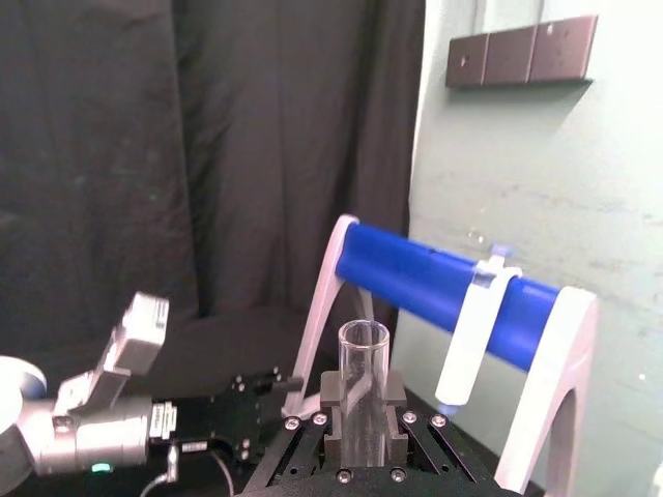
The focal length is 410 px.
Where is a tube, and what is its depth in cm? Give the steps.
Position in the image: (367, 372)
Edge pixels: (341, 393), (384, 393)
Size in the image = 384 - 341 = 43 px
True size ≈ 1.4 cm
Depth = focal length × true size / size in the image = 410 × 1.4 / 43 = 13.3 cm
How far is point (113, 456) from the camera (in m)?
0.336
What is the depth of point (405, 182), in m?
0.922
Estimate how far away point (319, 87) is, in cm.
77.3
